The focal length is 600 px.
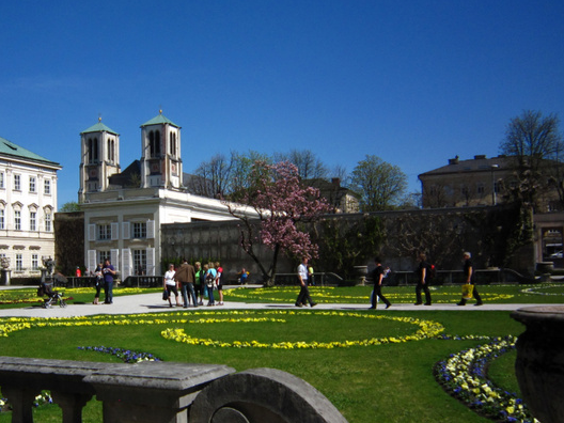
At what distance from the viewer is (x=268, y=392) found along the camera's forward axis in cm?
281

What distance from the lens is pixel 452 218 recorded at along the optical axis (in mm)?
38377

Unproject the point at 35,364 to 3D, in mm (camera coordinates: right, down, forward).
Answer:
(-1525, 950, 3495)

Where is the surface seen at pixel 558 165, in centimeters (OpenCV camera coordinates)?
(2505, -408, 5822)

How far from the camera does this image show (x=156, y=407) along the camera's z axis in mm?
2921

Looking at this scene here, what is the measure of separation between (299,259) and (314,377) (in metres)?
32.8

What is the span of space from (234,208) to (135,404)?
187ft

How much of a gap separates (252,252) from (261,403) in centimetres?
3802

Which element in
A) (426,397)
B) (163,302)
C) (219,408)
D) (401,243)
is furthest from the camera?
(401,243)

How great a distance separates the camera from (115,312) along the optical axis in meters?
19.7

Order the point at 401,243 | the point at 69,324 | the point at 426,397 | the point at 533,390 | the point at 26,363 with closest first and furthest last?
the point at 533,390 < the point at 26,363 < the point at 426,397 < the point at 69,324 < the point at 401,243

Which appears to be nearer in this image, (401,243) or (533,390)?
(533,390)

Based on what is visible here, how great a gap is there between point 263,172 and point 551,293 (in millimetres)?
23242

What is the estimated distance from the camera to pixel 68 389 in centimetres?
334

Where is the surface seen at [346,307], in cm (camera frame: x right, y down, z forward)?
(211, 319, 1990)

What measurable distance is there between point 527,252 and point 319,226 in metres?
12.7

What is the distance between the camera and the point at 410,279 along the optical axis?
1332 inches

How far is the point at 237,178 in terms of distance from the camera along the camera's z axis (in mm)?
76866

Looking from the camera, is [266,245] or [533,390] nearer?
[533,390]

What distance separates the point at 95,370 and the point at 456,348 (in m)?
8.12

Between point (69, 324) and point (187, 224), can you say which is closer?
point (69, 324)

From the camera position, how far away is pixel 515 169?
55.1 metres

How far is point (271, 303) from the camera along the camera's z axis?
22.2 meters
